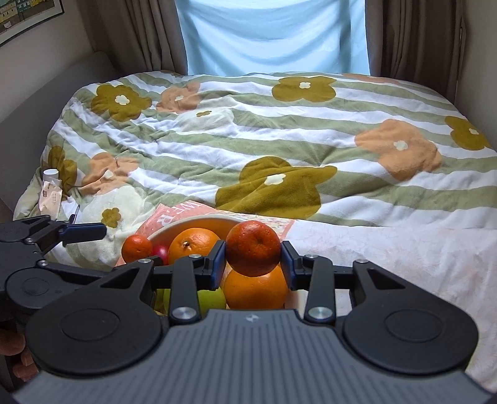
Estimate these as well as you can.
Suppose a leash fixed at the camera lets a toy go as far as the orange at column 252, row 244 at most. Could the toy get to the tangerine at column 137, row 247?
No.

Looking from the camera, where would a wedge on the tangerine at column 137, row 247 stop it from drifting sideways into the orange at column 252, row 244, right or left?
Right.

If you stood in front of the camera looking at it, would the tangerine at column 137, row 247 be on your right?
Yes.

